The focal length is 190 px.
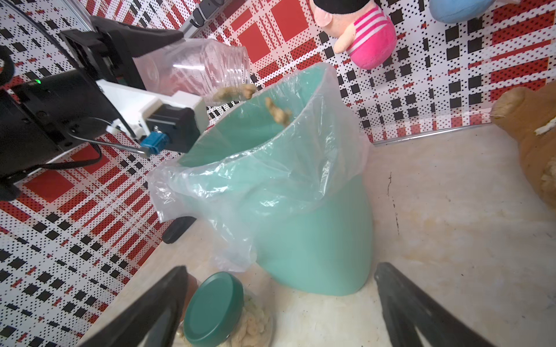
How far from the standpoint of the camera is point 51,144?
0.557ft

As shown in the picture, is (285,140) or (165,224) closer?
(285,140)

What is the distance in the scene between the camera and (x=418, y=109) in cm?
46.4

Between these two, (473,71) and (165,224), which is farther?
(165,224)

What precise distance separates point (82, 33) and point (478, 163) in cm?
54.7

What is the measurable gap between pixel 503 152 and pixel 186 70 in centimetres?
49.9

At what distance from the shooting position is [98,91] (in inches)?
6.78

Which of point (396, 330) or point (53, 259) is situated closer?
point (396, 330)

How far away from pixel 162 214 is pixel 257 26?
48.1 cm

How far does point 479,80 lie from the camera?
0.388m

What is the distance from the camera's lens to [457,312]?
21.8cm

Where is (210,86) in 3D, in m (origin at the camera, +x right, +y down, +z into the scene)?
(-0.084, -0.096, 0.236)

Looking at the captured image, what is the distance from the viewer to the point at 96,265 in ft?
2.063

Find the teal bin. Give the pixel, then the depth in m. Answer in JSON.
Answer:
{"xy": [316, 240], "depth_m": 0.210}

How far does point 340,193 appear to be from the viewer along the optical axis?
0.202m

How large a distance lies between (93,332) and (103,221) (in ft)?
0.968

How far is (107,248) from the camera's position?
0.654 metres

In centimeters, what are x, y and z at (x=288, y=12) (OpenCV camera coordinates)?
(2.0, -33.8, 44.4)
